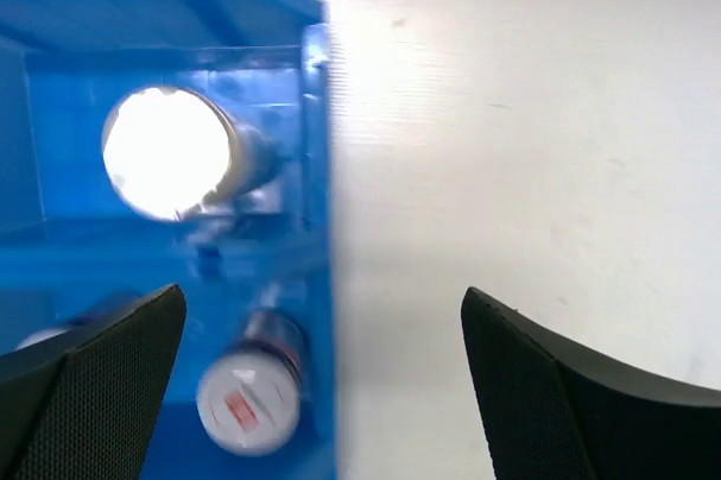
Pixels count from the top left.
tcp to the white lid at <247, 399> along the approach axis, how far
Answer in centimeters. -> 2.5
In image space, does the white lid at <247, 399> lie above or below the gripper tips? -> below
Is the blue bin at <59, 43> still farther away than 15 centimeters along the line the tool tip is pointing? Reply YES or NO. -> YES
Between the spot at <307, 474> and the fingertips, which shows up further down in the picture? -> the spot at <307, 474>
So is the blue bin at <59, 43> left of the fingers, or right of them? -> left
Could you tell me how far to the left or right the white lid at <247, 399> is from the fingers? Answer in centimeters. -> 5.2 left
